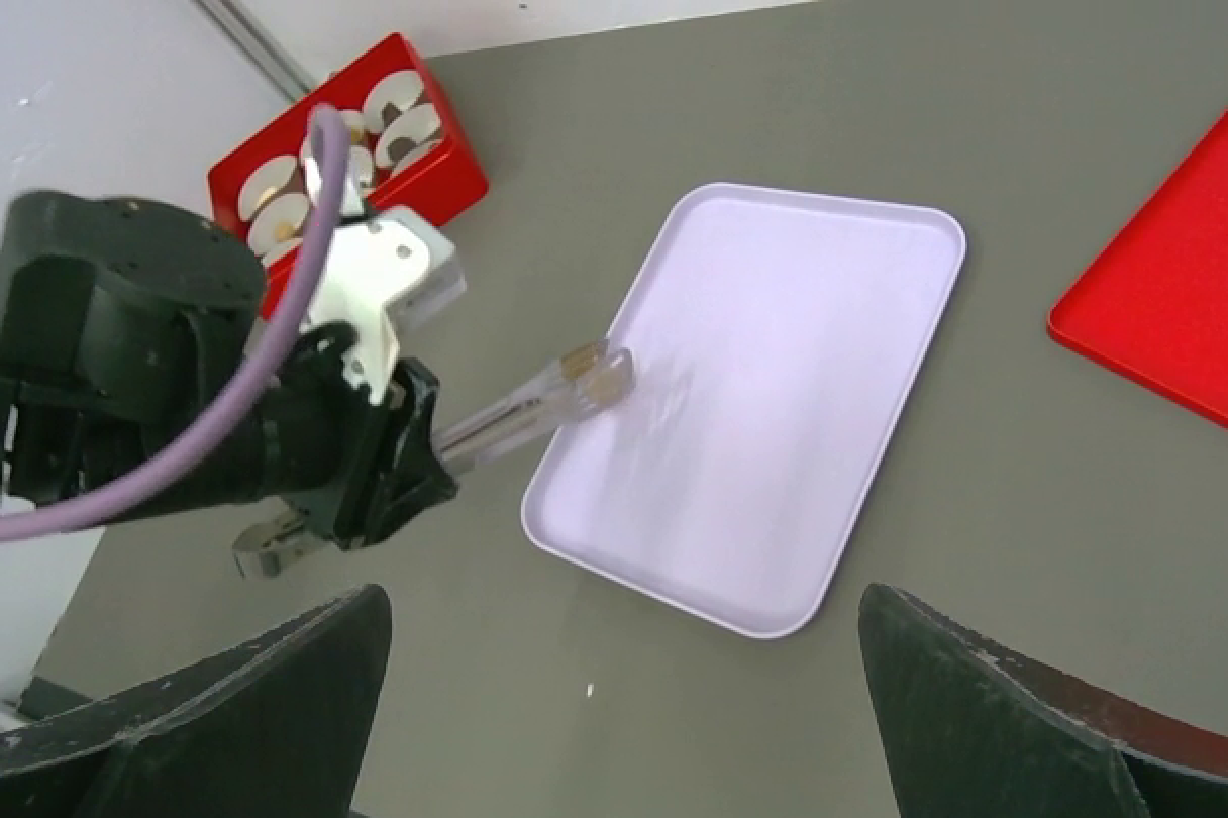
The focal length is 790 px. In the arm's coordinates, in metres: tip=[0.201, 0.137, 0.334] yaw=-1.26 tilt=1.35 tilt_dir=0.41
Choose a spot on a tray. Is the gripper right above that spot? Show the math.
Tray: pixel (778, 318)
Going straight down, the gripper lands at: (854, 778)
Gap right in the image ≈ -0.017 m
Gap up in the image ≈ 0.301 m
Image right, in the arm's axes = (cos(yaw), sin(yaw)) = (cos(-1.26), sin(-1.26)) = (0.306, -0.952)
Image up, in the arm's axes = (-sin(yaw), cos(yaw)) = (0.952, 0.306)
Move = gap right * image right + gap up * image up = -0.017 * (0.306, -0.952) + 0.301 * (0.952, 0.306) = (0.281, 0.108) m
Target = tip + move = (0.201, 0.137) + (0.281, 0.108) = (0.482, 0.245) m
Distance to move = sqrt(0.281^2 + 0.108^2) = 0.301 m
Lined up (within 0.02 m)? 0.301 >= 0.02, so no
